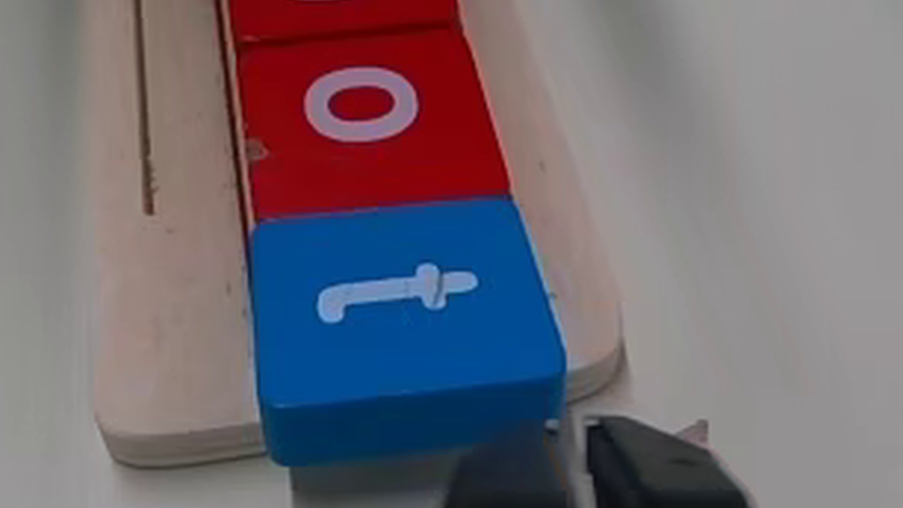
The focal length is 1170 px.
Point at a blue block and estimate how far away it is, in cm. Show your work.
Pixel: (402, 317)
Opposite edges: (256, 345), (550, 312)
Apparent span = √((550 − 256)² + (345 − 312)²) = 296 px
Physical span ≈ 3.0 cm
Depth = focal length × physical span / apparent span = 1170 × 3.0 / 296 = 11.9 cm
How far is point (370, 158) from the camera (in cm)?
13.6
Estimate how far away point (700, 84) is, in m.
0.166
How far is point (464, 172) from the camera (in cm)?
13.5
